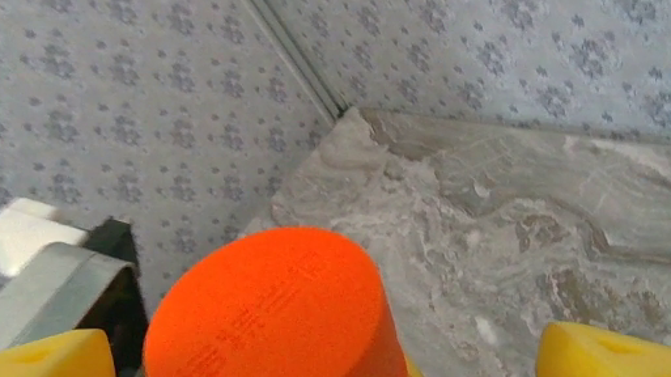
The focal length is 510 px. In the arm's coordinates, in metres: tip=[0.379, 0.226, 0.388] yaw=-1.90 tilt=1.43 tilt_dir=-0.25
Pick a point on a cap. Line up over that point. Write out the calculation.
Cap: pixel (271, 335)
Spot straight below the gripper: (325, 351)
Error right in the picture ≈ -0.008 m
Error up in the picture ≈ 0.002 m
Picture right, in the arm's axes = (cos(yaw), sin(yaw)) = (cos(-1.90), sin(-1.90)) = (-0.323, -0.946)
Picture up, in the arm's axes = (-sin(yaw), cos(yaw)) = (0.946, -0.323)
Move = error right * picture right + error up * picture up = -0.008 * (-0.323, -0.946) + 0.002 * (0.946, -0.323) = (0.004, 0.007) m
New position = tip + move = (0.379, 0.226) + (0.004, 0.007) = (0.383, 0.233) m
Distance to move = sqrt(0.004^2 + 0.007^2) = 0.008 m
Already lined up (within 0.02 m)? 0.008 < 0.02, so yes
